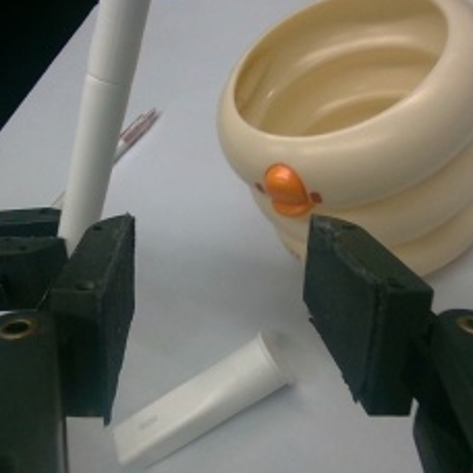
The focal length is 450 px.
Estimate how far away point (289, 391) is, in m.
0.21
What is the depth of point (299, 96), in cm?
22.1
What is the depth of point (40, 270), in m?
0.14
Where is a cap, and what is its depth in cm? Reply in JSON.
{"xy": [208, 397], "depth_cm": 20.4}
